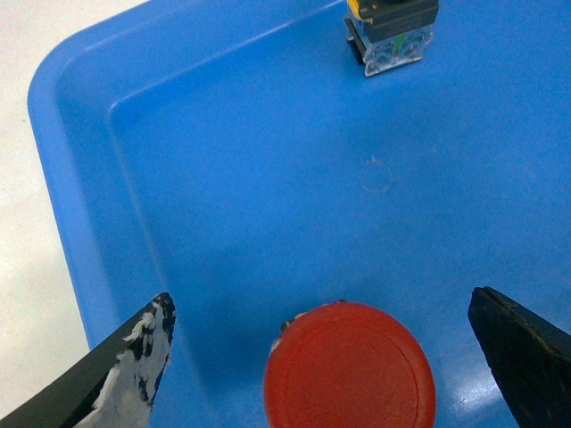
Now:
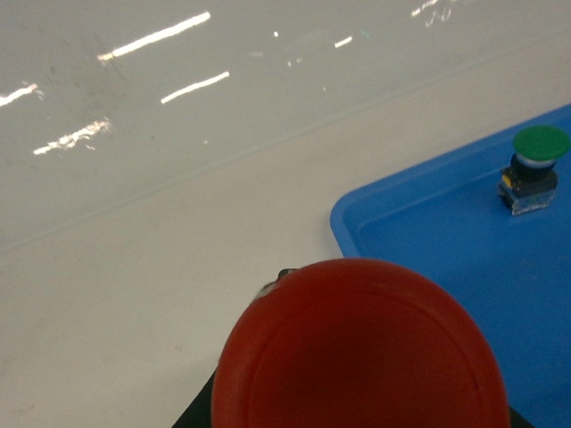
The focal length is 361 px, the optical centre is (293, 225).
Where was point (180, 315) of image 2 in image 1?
out of view
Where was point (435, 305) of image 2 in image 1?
on the gripper
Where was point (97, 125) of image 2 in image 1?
out of view
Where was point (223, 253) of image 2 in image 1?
out of view
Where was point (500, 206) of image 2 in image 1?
[349, 63]
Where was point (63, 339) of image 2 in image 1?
out of view
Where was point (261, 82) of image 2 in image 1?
out of view
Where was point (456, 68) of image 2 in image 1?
out of view
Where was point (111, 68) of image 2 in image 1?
out of view
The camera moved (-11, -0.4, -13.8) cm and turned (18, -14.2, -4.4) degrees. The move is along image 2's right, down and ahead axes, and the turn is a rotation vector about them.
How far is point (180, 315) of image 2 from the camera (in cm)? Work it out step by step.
Match in image 1: out of view, so can't triangulate
Depth ≈ 36.8 cm
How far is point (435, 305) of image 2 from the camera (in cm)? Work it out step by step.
Match in image 1: it moves with the camera, so can't triangulate
Depth ≈ 7.1 cm
